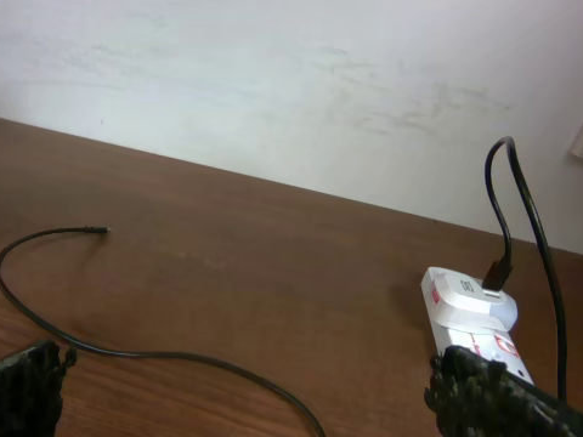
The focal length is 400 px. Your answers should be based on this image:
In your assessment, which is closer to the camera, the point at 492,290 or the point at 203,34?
the point at 492,290

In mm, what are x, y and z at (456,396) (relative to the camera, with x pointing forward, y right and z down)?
(91, 36, 40)

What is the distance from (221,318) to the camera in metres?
0.344

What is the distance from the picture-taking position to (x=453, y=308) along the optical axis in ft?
1.168

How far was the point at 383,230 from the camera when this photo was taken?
569 millimetres

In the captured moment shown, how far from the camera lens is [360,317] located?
0.389 metres

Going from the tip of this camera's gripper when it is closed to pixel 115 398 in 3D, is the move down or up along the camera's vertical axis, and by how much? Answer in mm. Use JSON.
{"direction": "down", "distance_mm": 87}

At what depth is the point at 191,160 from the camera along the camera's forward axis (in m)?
0.631

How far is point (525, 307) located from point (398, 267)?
14.5 centimetres

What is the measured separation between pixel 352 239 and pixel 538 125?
0.299m

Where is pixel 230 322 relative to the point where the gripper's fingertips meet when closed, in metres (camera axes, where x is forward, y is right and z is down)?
(0.248, -0.044, 0.056)

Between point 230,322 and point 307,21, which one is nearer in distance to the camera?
point 230,322

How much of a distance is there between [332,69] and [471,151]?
0.231 metres

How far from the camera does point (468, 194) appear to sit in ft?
2.023

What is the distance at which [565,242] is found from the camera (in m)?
0.638

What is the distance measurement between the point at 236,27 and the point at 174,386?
465 millimetres

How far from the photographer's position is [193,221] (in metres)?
0.475

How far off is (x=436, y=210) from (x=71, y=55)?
2.009ft

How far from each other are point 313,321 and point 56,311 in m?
0.223

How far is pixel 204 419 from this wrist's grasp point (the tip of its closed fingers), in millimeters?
198

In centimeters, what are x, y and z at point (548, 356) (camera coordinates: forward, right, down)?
(40.7, 24.8, 13.4)

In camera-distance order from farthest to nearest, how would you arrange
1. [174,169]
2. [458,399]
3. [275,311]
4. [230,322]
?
[174,169], [275,311], [230,322], [458,399]

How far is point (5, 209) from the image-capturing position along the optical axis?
407 mm

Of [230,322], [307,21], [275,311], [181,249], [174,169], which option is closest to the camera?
[230,322]

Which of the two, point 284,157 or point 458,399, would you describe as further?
point 284,157

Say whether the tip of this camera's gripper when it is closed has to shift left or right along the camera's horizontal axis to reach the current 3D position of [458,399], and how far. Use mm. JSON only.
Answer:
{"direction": "right", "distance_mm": 46}

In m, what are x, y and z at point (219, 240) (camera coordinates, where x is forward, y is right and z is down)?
(0.450, -0.084, 0.026)
